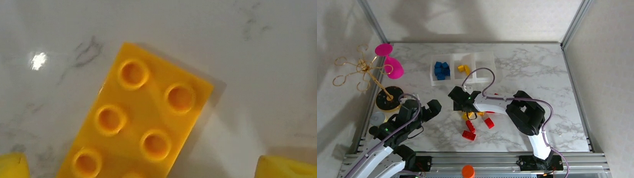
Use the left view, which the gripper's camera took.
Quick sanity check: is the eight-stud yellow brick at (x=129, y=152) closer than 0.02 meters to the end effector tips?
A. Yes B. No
A
